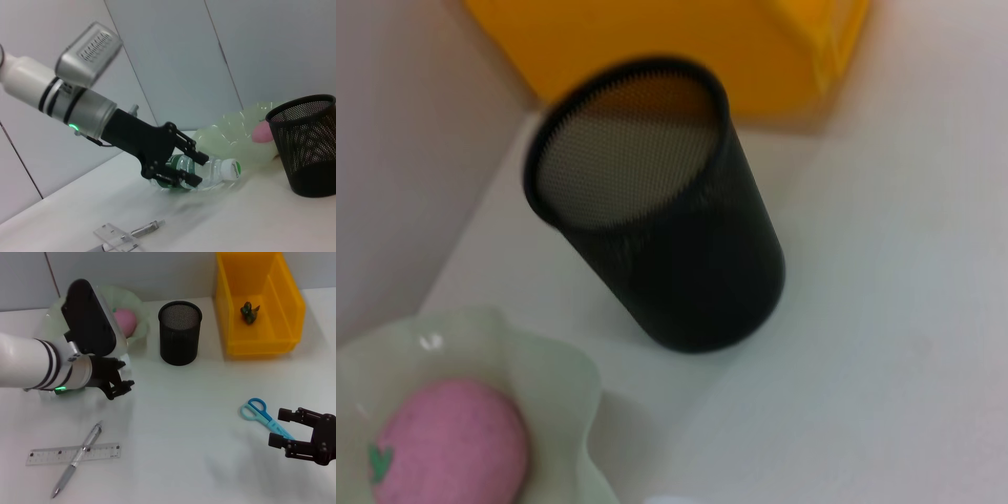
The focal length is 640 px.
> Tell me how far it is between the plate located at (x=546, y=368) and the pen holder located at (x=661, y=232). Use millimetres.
approx. 81 mm
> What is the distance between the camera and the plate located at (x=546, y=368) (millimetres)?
approx. 258 mm
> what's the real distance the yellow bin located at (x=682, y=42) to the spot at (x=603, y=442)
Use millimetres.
approx. 194 mm
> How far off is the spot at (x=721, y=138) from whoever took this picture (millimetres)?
approx. 216 mm
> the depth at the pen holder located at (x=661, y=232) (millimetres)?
approx. 217 mm
